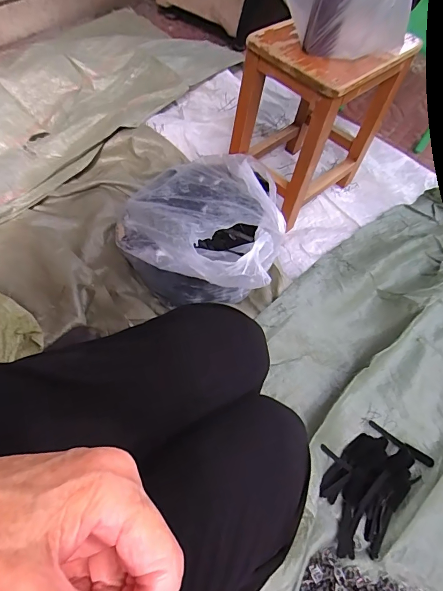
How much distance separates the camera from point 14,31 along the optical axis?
1.198 meters

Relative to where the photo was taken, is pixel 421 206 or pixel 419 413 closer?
pixel 419 413

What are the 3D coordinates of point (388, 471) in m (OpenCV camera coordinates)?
(0.290, 0.306, 0.663)

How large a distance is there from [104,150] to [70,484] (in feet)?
3.236

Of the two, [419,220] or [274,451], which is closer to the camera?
[274,451]

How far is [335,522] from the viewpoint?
0.631 meters

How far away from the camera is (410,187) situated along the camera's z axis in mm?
1119

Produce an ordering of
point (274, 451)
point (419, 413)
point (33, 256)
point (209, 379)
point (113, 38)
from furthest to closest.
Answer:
point (113, 38), point (33, 256), point (419, 413), point (209, 379), point (274, 451)

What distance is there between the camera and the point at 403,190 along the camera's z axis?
1089mm

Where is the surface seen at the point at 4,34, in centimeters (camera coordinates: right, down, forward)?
(-67.2, -80.9, 117.8)

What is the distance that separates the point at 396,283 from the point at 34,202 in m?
0.880

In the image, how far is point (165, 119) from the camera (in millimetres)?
1044

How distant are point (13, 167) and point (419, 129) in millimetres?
1319

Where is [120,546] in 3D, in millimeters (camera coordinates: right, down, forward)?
(-41, 101, 153)

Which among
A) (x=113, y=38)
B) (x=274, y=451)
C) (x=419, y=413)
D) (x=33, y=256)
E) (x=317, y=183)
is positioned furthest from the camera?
(x=113, y=38)

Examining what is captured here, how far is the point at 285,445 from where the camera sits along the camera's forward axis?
1.107ft

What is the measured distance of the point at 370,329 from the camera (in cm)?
81.7

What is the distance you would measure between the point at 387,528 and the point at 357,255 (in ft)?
1.832

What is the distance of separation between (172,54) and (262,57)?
48.6cm

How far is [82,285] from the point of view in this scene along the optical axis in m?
0.790

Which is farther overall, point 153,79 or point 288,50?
point 153,79

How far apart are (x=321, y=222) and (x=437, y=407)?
1.702ft

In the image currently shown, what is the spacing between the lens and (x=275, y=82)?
1272 millimetres
